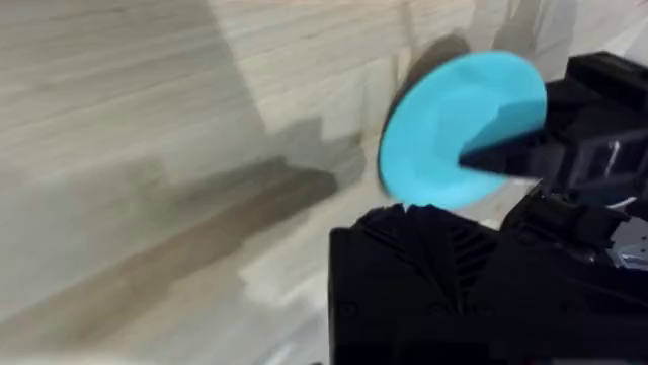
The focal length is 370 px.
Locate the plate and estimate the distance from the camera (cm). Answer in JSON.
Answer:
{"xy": [444, 121], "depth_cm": 24.0}

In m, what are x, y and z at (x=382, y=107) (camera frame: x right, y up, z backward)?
(0.035, 0.045, -0.211)

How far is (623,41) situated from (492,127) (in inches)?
22.17

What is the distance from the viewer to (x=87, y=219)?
0.404 ft

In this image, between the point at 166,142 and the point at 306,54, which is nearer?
the point at 166,142

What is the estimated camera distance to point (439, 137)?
248mm

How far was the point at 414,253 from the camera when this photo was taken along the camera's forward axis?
154 mm

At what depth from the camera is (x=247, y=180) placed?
16.5 centimetres

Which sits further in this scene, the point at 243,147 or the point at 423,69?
the point at 423,69

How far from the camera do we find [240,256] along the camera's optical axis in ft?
0.61

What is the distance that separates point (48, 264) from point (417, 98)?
0.627 feet

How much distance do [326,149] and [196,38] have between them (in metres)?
0.09

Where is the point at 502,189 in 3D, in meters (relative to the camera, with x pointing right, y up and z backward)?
(0.252, -0.004, -0.512)

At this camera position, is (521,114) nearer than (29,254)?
No

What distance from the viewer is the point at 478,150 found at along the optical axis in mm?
261

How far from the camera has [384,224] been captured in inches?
6.76

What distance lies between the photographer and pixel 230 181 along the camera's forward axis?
6.24 inches

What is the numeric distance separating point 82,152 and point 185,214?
0.157 ft
